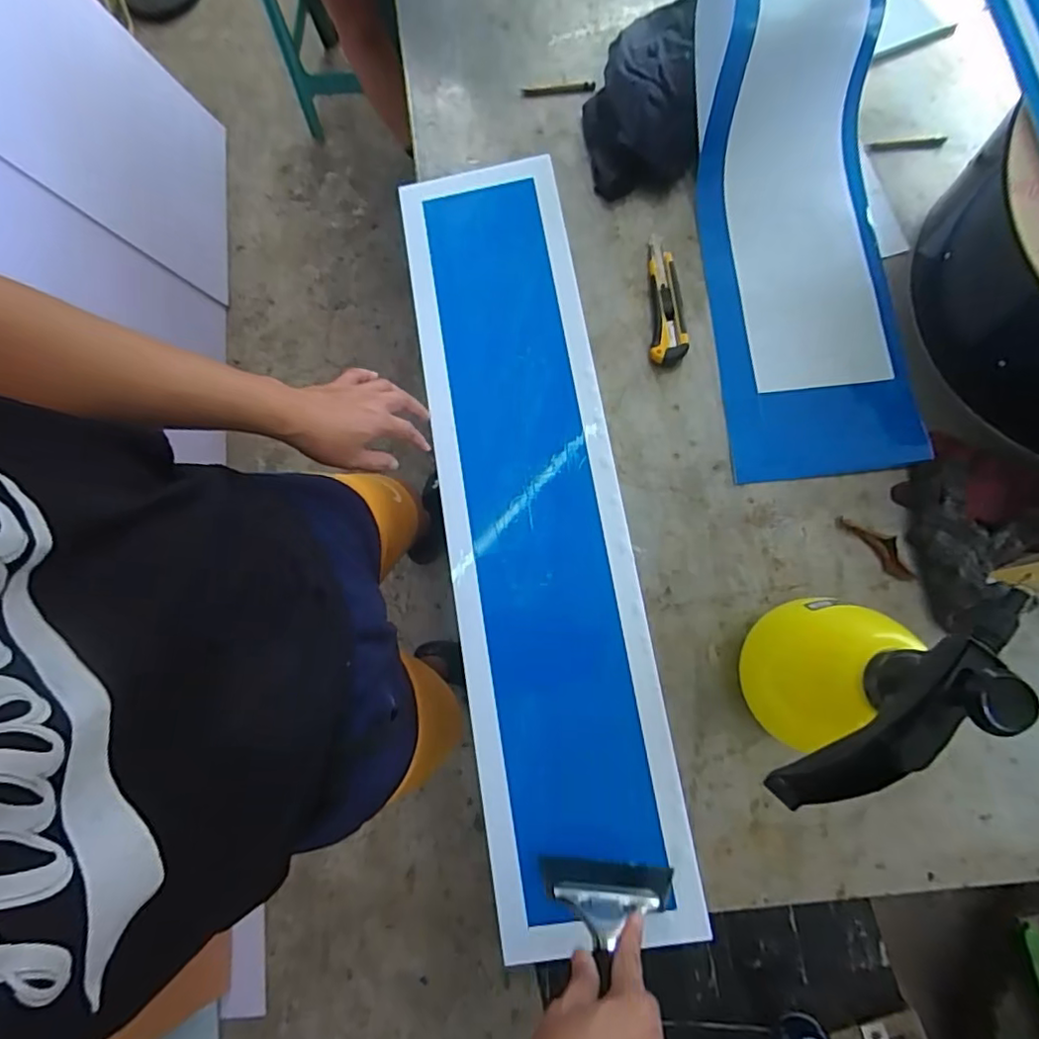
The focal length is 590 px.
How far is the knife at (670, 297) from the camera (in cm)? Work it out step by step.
Edges: (659, 241), (661, 368)
Physical size across the view ≈ 15.1 cm
Size in pixels = √((661 − 659)² + (368 − 241)²) = 127 px
Depth = focal length × physical size / size in pixels = 590 × 15.1 / 127 = 70.1 cm
